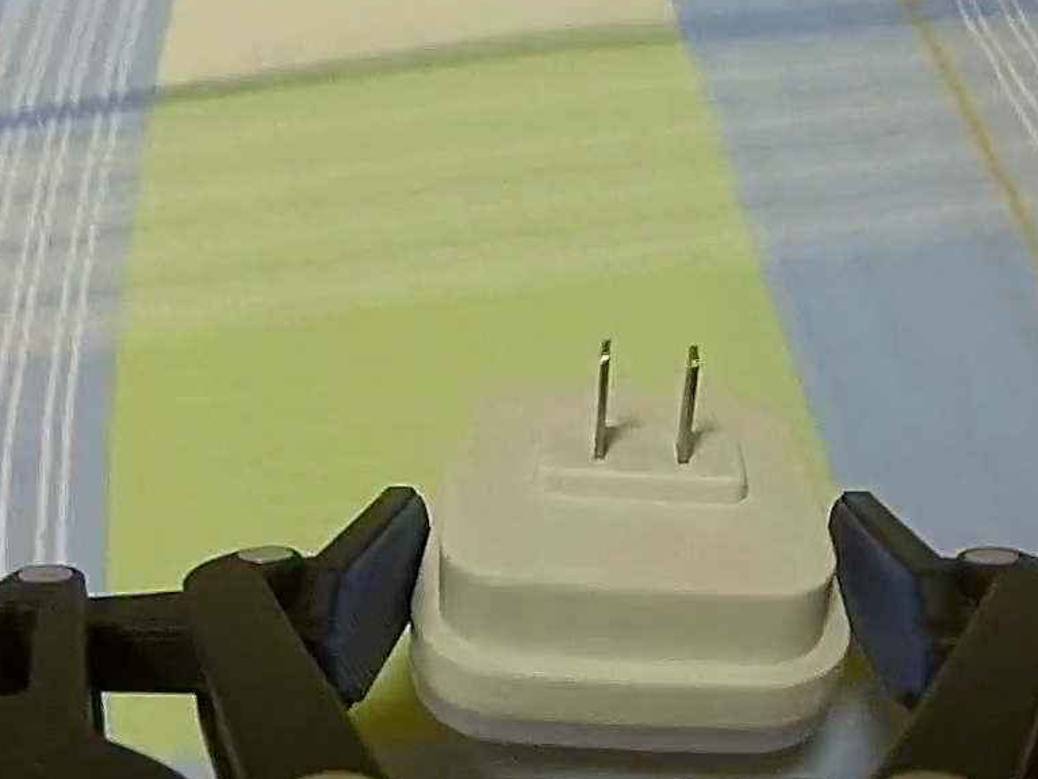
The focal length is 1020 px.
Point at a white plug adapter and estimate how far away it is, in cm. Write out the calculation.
Pixel: (625, 576)
Edges: (429, 543), (830, 553)
Apparent size = √((830 − 429)² + (553 − 543)²) = 401 px
Actual size ≈ 5.3 cm
Depth = focal length × actual size ÷ apparent size = 1020 × 5.3 ÷ 401 = 13.5 cm
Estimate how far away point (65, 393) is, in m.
0.20
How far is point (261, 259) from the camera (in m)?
0.22
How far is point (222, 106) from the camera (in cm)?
24.8
